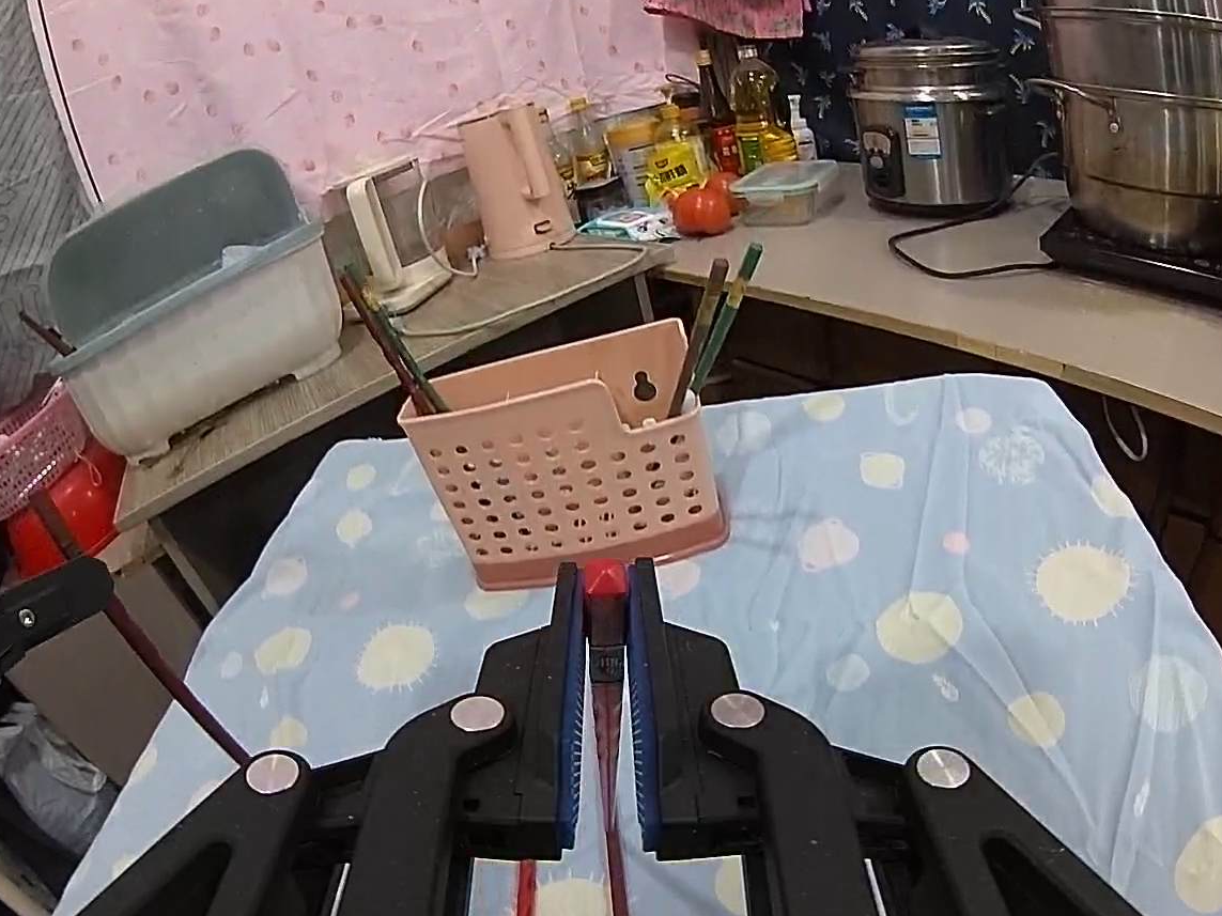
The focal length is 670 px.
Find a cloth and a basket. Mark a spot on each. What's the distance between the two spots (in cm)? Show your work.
Cloth: pixel (932, 563), depth ≈ 37.3 cm
Basket: pixel (546, 467), depth ≈ 41.9 cm
Offset across the image ≈ 24.9 cm
Depth offset = 41.9 - 37.3 = 4.6 cm
Total distance = √(offset across the image² + depth offset²) = √(24.9² + 4.6²) = 25.3 cm
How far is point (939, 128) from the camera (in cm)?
77.7
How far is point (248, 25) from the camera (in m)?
0.792
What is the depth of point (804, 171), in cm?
98.7
